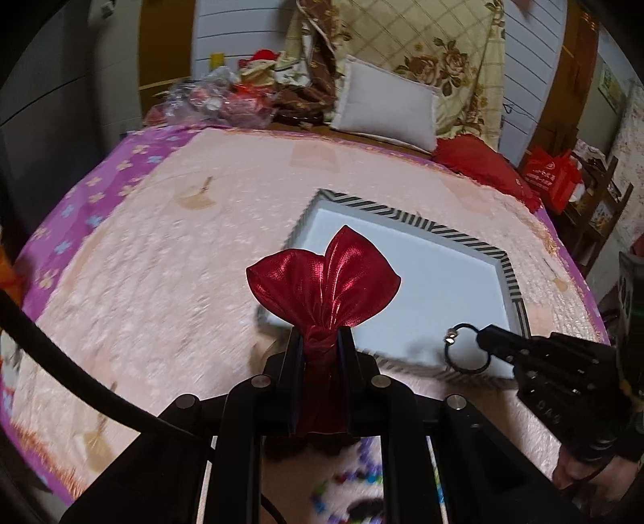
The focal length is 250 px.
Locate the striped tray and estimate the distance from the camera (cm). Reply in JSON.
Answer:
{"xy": [463, 236], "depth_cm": 33.8}

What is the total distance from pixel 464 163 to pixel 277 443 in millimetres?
835

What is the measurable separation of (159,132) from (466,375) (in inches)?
34.01

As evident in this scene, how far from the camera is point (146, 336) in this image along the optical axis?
205mm

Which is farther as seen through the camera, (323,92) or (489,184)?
(323,92)

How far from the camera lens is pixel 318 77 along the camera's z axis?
0.692m

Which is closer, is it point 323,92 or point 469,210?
point 469,210

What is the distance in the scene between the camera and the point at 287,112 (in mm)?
720

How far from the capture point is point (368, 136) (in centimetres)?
76.7

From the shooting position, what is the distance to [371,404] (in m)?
0.072

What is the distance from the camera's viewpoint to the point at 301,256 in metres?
0.121

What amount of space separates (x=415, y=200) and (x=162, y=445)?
0.499m

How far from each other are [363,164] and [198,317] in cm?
46.0

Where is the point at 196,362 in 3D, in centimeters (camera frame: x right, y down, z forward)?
(-11.9, 8.7, 20.1)

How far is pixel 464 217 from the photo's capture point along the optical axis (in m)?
0.447

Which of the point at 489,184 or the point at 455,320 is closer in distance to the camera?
the point at 455,320

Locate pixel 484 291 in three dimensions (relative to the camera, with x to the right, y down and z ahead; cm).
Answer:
(24.2, 3.1, 31.2)

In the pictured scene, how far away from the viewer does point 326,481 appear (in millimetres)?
150

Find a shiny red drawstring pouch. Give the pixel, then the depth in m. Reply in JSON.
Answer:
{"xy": [324, 288], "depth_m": 0.118}
